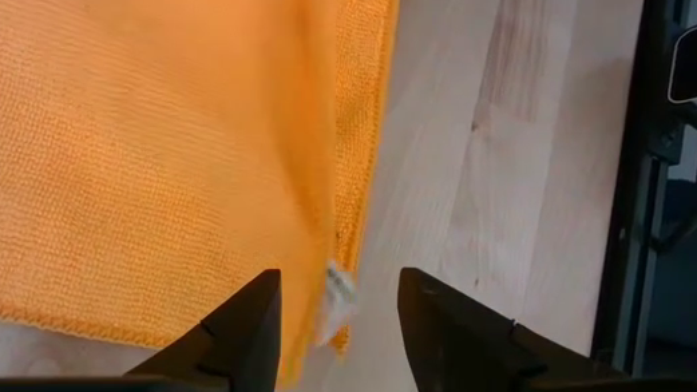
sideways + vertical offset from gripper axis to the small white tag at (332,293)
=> To center the small white tag at (332,293) on the tool axis, the gripper moves 0.3 cm right and 2.8 cm down.
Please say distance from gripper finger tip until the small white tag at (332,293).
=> The fingertips are 5.5 cm from the small white tag at (332,293).
